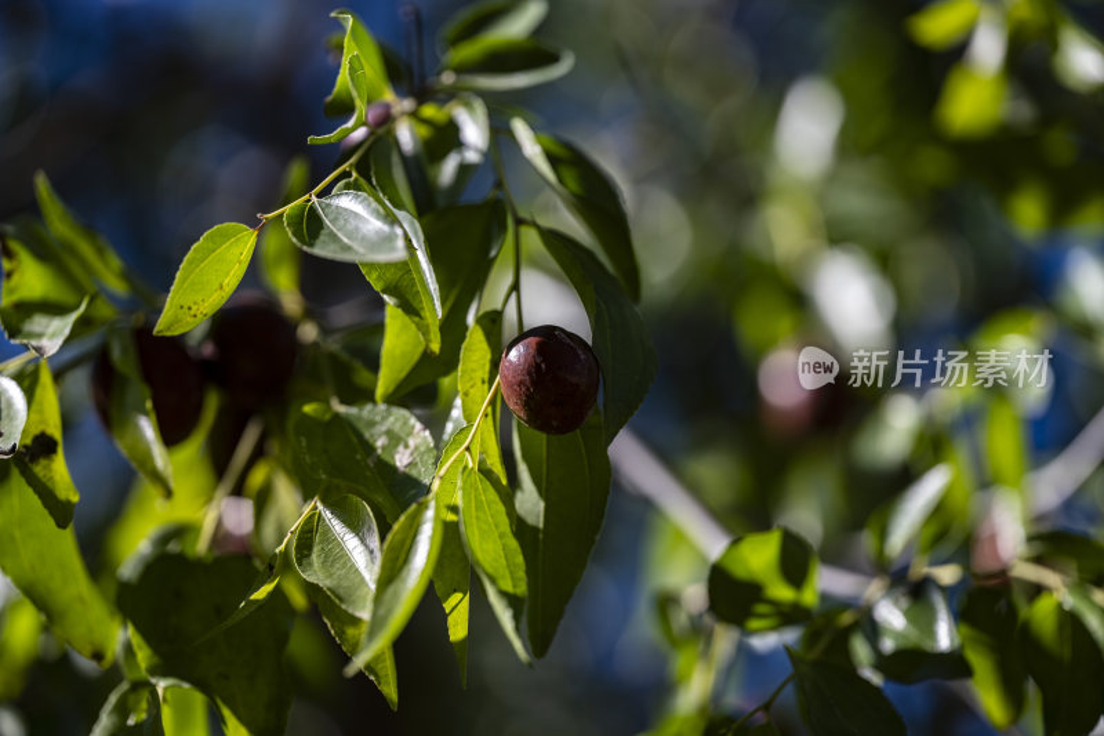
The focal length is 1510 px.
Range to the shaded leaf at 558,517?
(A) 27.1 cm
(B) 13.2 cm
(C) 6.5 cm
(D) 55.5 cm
(A) 27.1 cm
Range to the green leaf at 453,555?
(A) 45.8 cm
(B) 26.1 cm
(B) 26.1 cm
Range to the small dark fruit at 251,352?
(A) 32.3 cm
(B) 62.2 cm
(A) 32.3 cm
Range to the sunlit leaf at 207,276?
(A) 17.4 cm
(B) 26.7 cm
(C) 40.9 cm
(B) 26.7 cm
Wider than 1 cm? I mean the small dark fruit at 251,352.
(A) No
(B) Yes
(B) Yes
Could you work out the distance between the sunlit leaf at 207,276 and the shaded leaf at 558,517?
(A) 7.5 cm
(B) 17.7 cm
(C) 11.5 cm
(A) 7.5 cm
